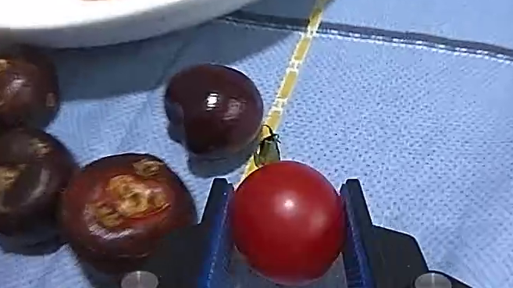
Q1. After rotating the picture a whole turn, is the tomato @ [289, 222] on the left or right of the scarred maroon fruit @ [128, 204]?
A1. Right.

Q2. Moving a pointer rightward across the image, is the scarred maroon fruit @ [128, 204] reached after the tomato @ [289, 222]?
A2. No.

